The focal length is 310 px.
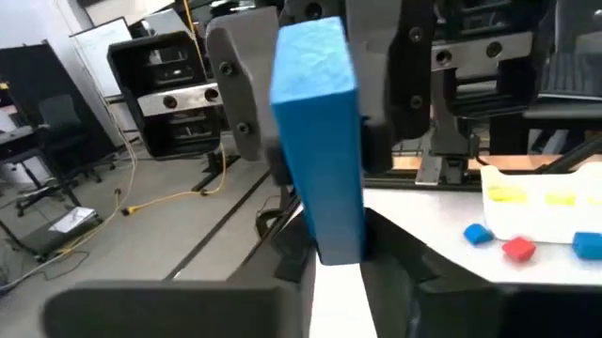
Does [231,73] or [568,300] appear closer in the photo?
[568,300]

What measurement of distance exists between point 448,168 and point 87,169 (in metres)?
5.373

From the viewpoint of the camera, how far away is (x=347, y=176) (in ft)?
0.202

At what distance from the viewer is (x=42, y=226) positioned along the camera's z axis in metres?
3.391

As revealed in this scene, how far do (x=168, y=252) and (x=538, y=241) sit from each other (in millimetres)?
2503

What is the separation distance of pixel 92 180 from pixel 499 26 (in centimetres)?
554.7

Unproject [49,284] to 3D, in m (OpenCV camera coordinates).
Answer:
(-2.056, 0.910, 2.437)

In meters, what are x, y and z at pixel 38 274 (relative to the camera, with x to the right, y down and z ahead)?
(-2.291, 0.889, 2.600)

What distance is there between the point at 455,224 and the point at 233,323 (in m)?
0.653

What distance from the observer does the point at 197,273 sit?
2068mm

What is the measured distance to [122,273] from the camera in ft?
7.654

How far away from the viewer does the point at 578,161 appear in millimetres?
629

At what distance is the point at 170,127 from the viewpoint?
0.150 meters

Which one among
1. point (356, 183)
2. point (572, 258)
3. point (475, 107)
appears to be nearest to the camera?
point (356, 183)

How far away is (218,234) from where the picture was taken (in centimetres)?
243.0

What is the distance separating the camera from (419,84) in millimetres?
115
